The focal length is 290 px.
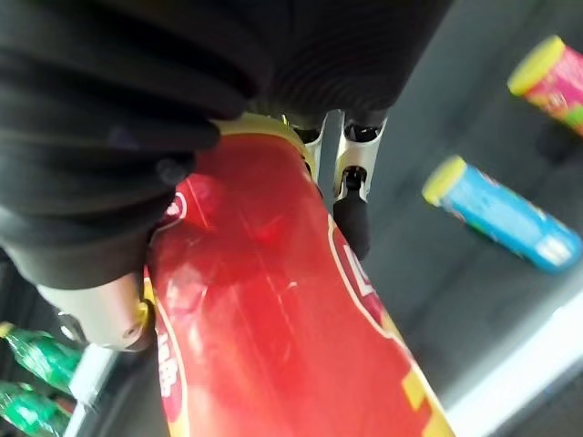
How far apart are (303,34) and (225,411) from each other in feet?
0.301

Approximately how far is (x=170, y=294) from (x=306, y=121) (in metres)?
0.078

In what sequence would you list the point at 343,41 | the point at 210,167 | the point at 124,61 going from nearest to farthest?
the point at 124,61
the point at 343,41
the point at 210,167

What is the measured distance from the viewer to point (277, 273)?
0.086 metres

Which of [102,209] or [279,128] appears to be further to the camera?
[279,128]

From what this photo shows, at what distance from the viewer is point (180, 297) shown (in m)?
0.085

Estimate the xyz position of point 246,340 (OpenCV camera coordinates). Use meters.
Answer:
(-0.009, 0.028, 0.077)

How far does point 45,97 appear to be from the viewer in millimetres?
45

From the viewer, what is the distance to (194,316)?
8.2 centimetres

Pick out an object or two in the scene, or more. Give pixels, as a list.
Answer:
- blue canister [501, 217]

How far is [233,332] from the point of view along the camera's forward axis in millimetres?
78

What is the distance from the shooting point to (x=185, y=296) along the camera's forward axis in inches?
3.32

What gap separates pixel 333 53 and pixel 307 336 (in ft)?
0.241

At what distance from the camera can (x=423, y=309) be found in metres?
0.513

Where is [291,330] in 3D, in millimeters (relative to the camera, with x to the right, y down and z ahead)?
(3, 26, 79)

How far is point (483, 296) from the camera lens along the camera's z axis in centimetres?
42.8

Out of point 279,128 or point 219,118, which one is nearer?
point 219,118

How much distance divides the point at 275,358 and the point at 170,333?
31mm
